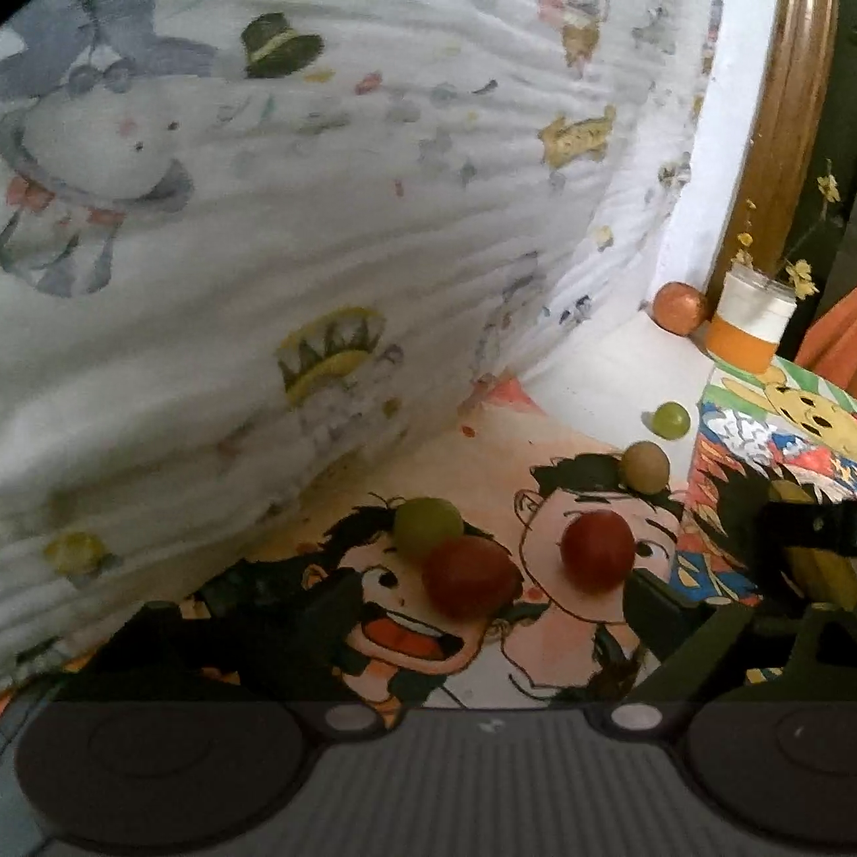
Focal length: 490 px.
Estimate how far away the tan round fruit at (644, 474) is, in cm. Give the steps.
Real span ~ 2.9 cm
Edge pixels: (644, 441), (644, 495)
Apparent span = 495 - 441 = 54 px
Depth = focal length * real span / apparent span = 490 * 2.9 / 54 = 26.3 cm
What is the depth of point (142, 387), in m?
0.076
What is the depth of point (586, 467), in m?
0.267
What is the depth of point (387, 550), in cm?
18.4
